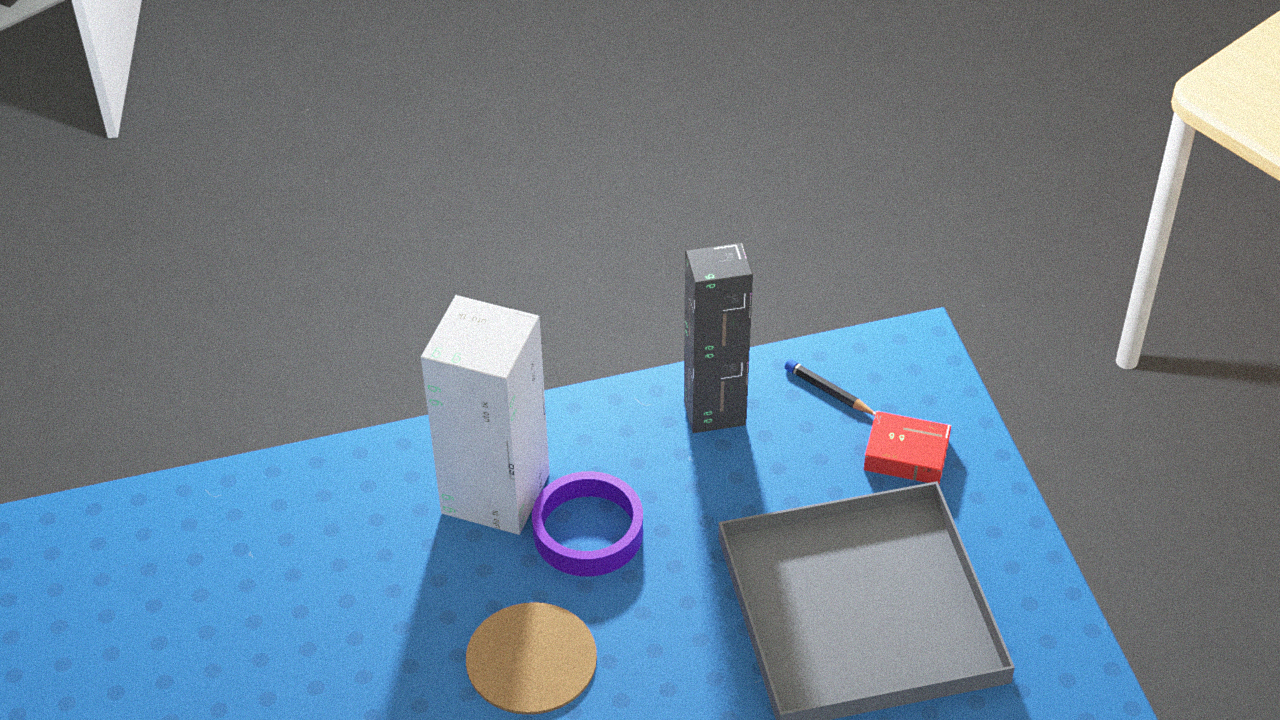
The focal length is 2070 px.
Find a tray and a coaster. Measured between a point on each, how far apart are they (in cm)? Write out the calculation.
Tray: at (863, 604), depth ≈ 167.5 cm
Coaster: at (531, 658), depth ≈ 164.2 cm
Gap across the image ≈ 26.9 cm
Depth gap = 167.5 − 164.2 = 3.3 cm
Straight-line distance = √(gap across the image² + depth gap²) = √(26.9² + 3.3²) = 27.1 cm
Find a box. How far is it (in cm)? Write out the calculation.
Location: (487, 413)
Opposite edges: (429, 419), (545, 411)
Apparent span = √((545 − 429)² + (419 − 411)²) = 116 px
Real span ≈ 9.9 cm
Distance from the camera = focal length × real span / apparent span = 2070 × 9.9 / 116 = 176.7 cm
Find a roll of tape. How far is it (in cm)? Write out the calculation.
Location: (595, 558)
Opposite edges: (532, 524), (642, 524)
Apparent span = 642 − 532 = 110 px
Real span ≈ 9.1 cm
Distance from the camera = focal length × real span / apparent span = 2070 × 9.1 / 110 = 171.2 cm
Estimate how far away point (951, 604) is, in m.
1.674
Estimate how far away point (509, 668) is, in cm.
163.6
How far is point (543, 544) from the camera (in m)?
1.696
